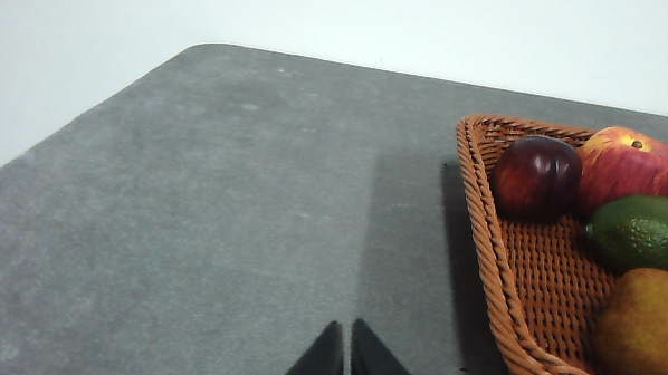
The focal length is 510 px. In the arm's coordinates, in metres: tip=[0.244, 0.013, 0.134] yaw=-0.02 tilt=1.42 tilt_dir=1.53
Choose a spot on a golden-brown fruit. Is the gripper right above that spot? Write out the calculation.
Golden-brown fruit: pixel (650, 328)
Going straight down, the gripper lands: below the picture
Offset right in the picture ≈ 0.152 m
Offset up in the picture ≈ 0.092 m
Picture right, in the arm's axes = (cos(yaw), sin(yaw)) = (cos(-0.02), sin(-0.02)) = (1.000, -0.020)
Picture up, in the arm's axes = (-sin(yaw), cos(yaw)) = (0.020, 1.000)
Move = offset right × picture right + offset up × picture up = 0.152 × (1.000, -0.020) + 0.092 × (0.020, 1.000) = (0.154, 0.089) m
New position = tip + move = (0.244, 0.013) + (0.154, 0.089) = (0.398, 0.102) m
Distance to move = √(0.154² + 0.089²) = 0.178 m
Lined up (within 0.02 m)? 0.178 ≥ 0.02, so no
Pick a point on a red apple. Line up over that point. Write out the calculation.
Red apple: pixel (630, 165)
Going straight down, the gripper lands: below the picture
Offset right in the picture ≈ 0.201 m
Offset up in the picture ≈ 0.231 m
Picture right, in the arm's axes = (cos(yaw), sin(yaw)) = (cos(-0.02), sin(-0.02)) = (1.000, -0.020)
Picture up, in the arm's axes = (-sin(yaw), cos(yaw)) = (0.020, 1.000)
Move = offset right × picture right + offset up × picture up = 0.201 × (1.000, -0.020) + 0.231 × (0.020, 1.000) = (0.206, 0.227) m
New position = tip + move = (0.244, 0.013) + (0.206, 0.227) = (0.450, 0.240) m
Distance to move = √(0.206² + 0.227²) = 0.307 m
Lined up already (within 0.02 m)? 0.307 ≥ 0.02, so no
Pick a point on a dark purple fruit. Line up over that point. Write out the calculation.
Dark purple fruit: pixel (537, 176)
Going straight down, the gripper lands: below the picture
Offset right in the picture ≈ 0.139 m
Offset up in the picture ≈ 0.229 m
Picture right, in the arm's axes = (cos(yaw), sin(yaw)) = (cos(-0.02), sin(-0.02)) = (1.000, -0.020)
Picture up, in the arm's axes = (-sin(yaw), cos(yaw)) = (0.020, 1.000)
Move = offset right × picture right + offset up × picture up = 0.139 × (1.000, -0.020) + 0.229 × (0.020, 1.000) = (0.144, 0.226) m
New position = tip + move = (0.244, 0.013) + (0.144, 0.226) = (0.388, 0.239) m
Distance to move = √(0.144² + 0.226²) = 0.268 m
Lined up already (within 0.02 m)? 0.268 ≥ 0.02, so no
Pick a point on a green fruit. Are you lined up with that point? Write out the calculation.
Green fruit: pixel (648, 231)
Going straight down, the gripper lands: below the picture
Offset right in the picture ≈ 0.195 m
Offset up in the picture ≈ 0.179 m
Picture right, in the arm's axes = (cos(yaw), sin(yaw)) = (cos(-0.02), sin(-0.02)) = (1.000, -0.020)
Picture up, in the arm's axes = (-sin(yaw), cos(yaw)) = (0.020, 1.000)
Move = offset right × picture right + offset up × picture up = 0.195 × (1.000, -0.020) + 0.179 × (0.020, 1.000) = (0.199, 0.175) m
New position = tip + move = (0.244, 0.013) + (0.199, 0.175) = (0.443, 0.188) m
Distance to move = √(0.199² + 0.175²) = 0.265 m
Lined up (within 0.02 m)? 0.265 ≥ 0.02, so no
